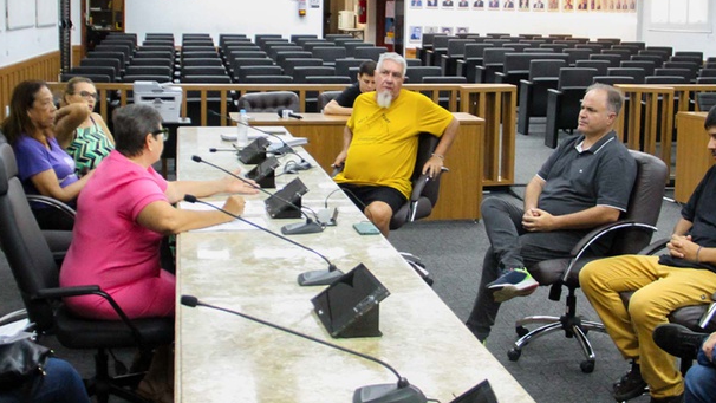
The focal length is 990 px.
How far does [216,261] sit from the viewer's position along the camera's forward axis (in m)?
3.10

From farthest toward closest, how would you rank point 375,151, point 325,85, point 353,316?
point 325,85, point 375,151, point 353,316

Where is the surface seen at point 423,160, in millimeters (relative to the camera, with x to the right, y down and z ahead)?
(365, -231, 5503)

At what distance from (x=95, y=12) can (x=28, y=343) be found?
21120 mm

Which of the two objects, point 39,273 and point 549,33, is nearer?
point 39,273

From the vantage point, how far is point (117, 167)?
339 cm

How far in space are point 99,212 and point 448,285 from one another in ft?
8.78

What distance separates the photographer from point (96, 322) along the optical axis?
11.1 feet

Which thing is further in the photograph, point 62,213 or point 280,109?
point 280,109

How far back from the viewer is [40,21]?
14.4 m

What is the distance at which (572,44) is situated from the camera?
19057mm

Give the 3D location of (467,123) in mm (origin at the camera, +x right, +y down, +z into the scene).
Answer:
(791, -564, 7140)

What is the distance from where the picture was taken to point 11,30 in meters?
11.5

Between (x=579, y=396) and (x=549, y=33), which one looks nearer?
(x=579, y=396)

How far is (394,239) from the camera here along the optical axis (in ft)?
22.1

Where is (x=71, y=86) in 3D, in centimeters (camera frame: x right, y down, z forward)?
(-161, -64, 555)

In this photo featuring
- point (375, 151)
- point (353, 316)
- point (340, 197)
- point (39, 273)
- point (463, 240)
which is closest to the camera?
point (353, 316)

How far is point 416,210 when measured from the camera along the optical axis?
5.27 meters

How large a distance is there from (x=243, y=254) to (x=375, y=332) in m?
0.90

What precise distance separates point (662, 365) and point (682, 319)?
0.18 meters

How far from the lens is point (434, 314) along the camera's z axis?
2577 mm

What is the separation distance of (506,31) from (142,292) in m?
20.6

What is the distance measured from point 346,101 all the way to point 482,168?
3.72 feet
